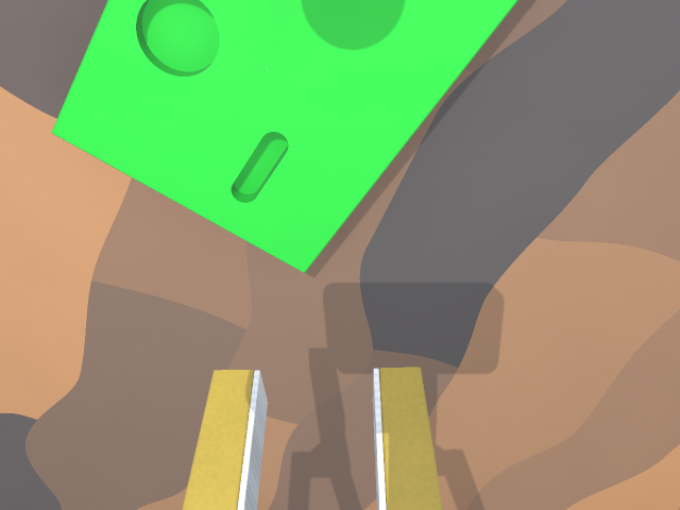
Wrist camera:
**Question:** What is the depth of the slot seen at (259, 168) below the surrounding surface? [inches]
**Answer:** 0.2

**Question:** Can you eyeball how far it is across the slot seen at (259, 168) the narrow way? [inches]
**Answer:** 0.3

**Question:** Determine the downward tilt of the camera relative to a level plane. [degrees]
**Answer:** 58

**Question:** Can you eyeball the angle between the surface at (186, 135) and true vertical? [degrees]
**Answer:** 90

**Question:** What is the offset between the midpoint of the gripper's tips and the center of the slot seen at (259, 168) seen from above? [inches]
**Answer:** 1.0

